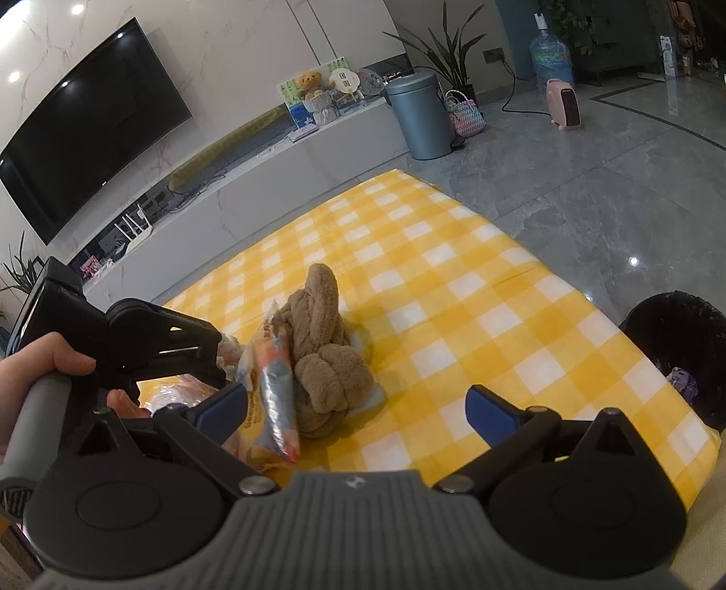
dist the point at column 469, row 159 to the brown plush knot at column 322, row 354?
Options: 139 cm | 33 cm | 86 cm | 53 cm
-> 139 cm
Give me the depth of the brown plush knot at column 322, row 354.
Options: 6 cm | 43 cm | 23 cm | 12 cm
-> 23 cm
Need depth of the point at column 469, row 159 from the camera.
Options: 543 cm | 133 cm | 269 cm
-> 133 cm
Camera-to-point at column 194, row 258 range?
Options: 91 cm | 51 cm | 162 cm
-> 162 cm
